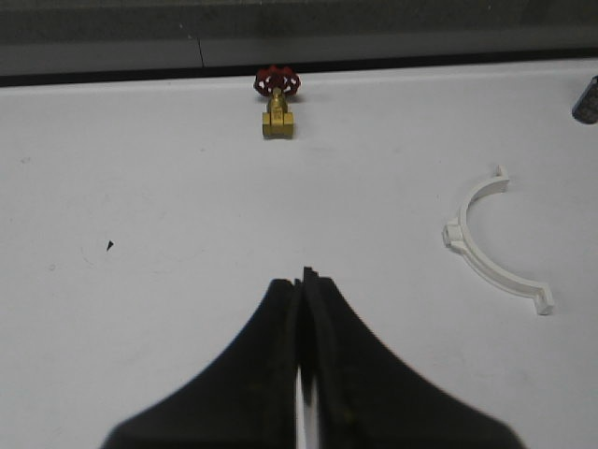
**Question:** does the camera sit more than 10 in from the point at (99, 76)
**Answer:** Yes.

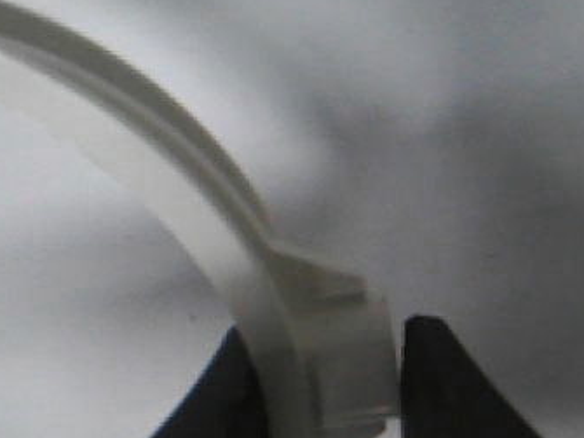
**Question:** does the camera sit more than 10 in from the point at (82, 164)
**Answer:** No.

